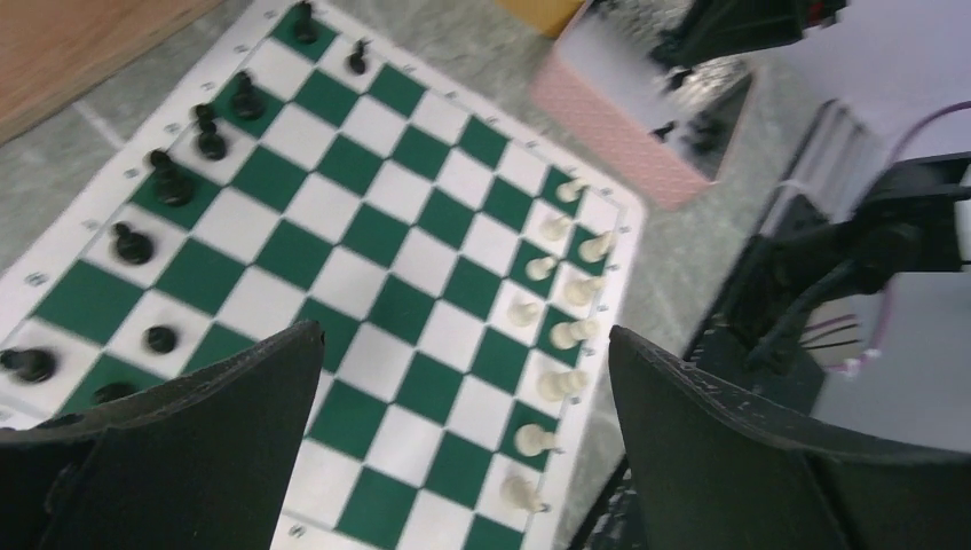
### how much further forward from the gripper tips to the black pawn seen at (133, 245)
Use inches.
approx. 3.7 in

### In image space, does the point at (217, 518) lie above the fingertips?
no

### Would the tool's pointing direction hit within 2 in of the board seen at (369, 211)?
no

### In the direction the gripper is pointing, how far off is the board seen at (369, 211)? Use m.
approx. 0.160 m

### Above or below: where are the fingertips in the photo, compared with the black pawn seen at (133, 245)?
below

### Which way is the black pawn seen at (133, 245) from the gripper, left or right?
left

